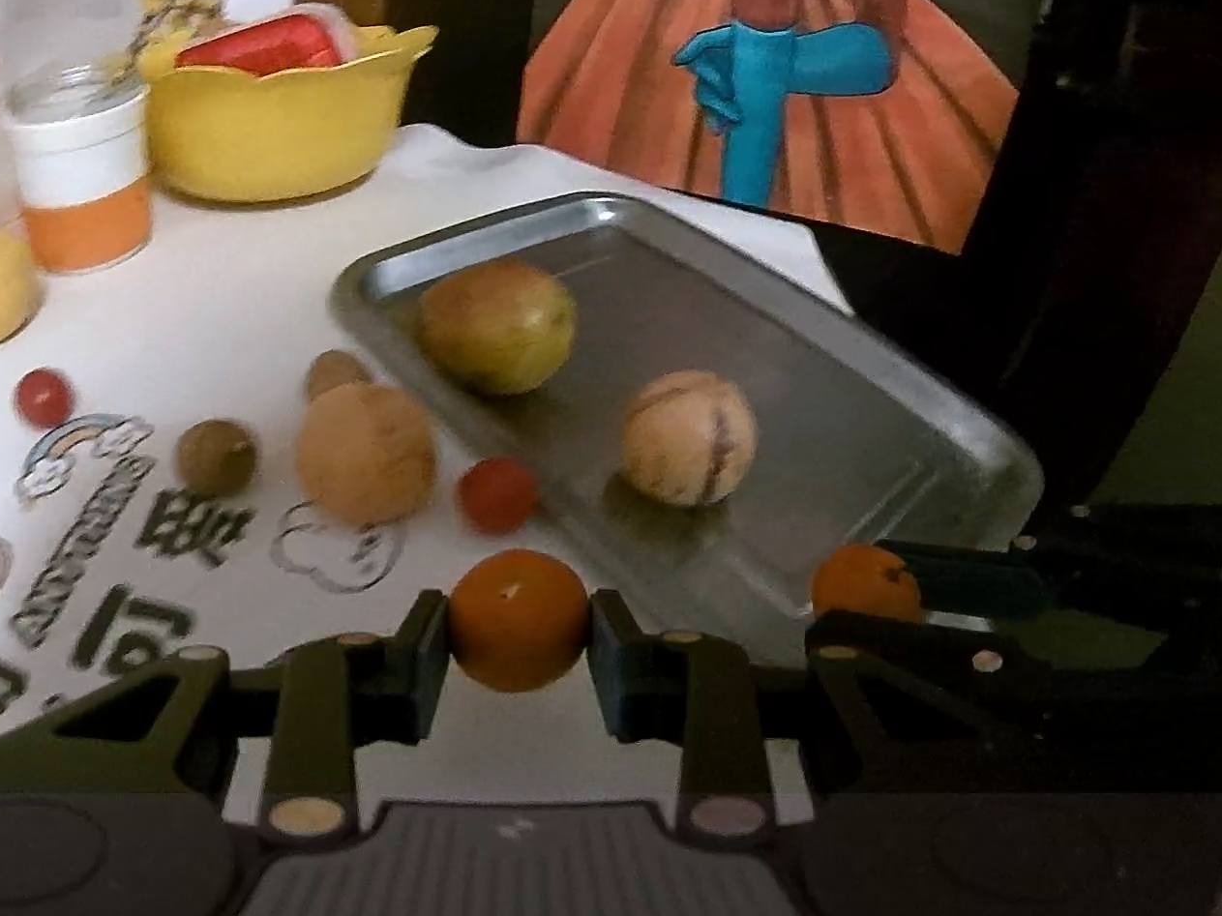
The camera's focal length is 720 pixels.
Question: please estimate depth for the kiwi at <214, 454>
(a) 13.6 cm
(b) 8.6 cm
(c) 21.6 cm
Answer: c

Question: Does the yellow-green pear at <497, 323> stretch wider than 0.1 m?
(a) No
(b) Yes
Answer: a

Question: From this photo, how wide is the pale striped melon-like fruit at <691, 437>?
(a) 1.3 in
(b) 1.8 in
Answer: b

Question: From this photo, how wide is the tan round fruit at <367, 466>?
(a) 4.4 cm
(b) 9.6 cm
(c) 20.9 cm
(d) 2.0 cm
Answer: a

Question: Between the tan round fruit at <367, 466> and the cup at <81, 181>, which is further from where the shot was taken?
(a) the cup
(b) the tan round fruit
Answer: a

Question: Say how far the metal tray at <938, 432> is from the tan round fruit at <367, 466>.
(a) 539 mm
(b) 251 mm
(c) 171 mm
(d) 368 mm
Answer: b

